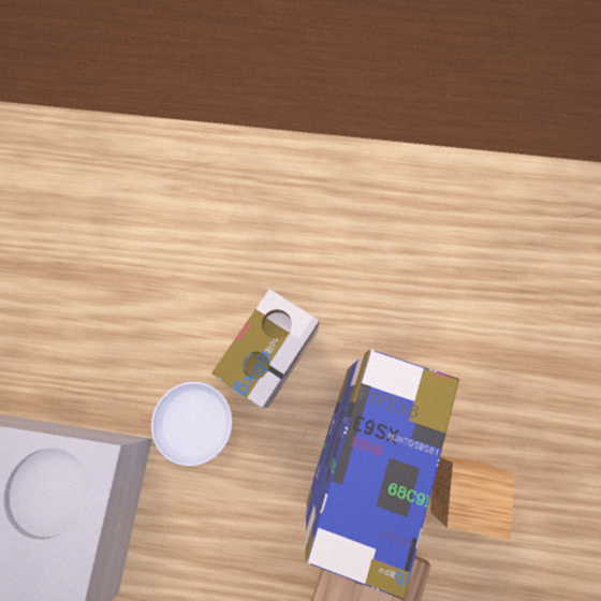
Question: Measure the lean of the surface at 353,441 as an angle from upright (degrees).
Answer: 90

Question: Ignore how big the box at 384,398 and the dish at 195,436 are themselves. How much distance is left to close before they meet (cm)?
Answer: 7

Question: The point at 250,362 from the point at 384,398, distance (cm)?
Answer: 12

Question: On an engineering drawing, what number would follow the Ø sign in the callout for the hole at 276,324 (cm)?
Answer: 2

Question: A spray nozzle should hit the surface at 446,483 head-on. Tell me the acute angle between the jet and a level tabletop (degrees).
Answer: 2

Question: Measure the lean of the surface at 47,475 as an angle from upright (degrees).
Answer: 90

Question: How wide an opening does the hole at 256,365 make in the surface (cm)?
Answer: 2

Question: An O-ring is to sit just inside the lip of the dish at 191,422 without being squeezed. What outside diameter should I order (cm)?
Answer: 6

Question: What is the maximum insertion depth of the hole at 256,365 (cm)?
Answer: 1

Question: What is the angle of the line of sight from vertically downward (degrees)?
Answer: 13

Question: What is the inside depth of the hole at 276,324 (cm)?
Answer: 1

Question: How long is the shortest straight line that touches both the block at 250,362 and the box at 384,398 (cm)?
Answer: 4

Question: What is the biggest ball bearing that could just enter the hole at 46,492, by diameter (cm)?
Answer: 5

